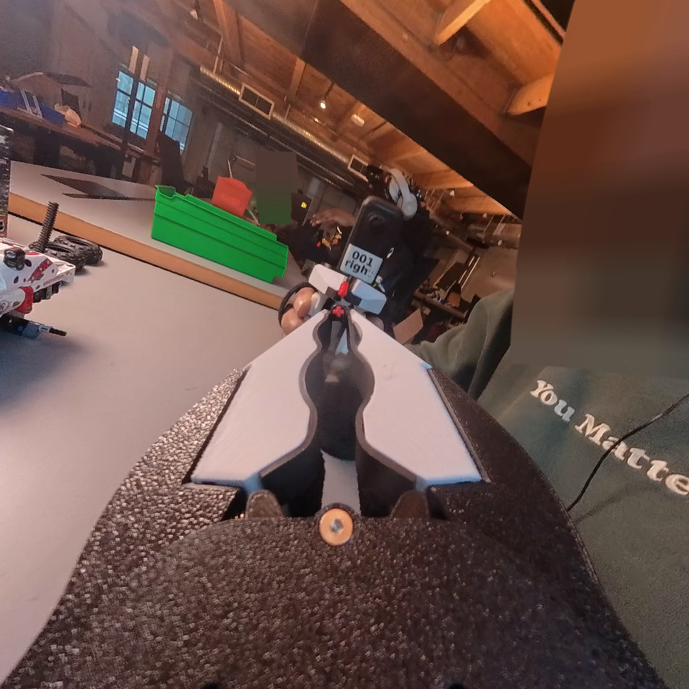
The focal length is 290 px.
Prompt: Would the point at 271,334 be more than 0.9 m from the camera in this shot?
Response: no

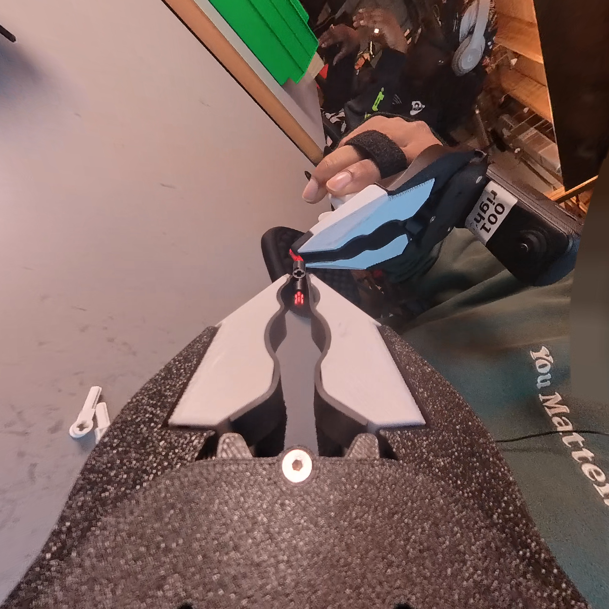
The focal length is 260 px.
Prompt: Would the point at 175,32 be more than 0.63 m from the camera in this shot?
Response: no

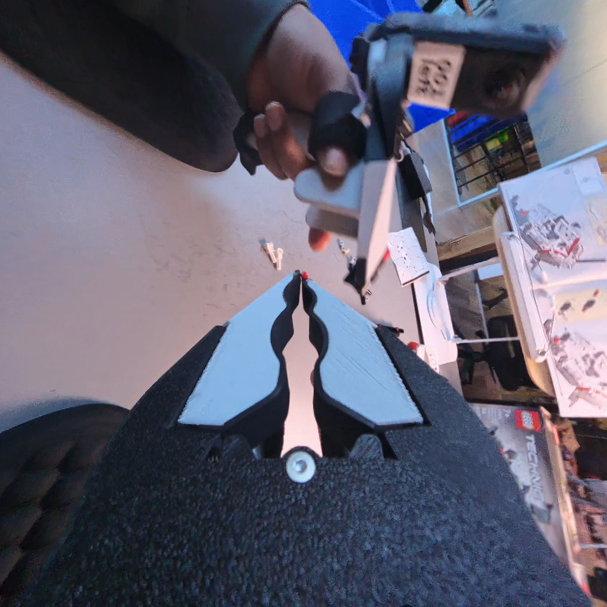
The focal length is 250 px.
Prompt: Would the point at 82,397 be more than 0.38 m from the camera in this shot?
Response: no

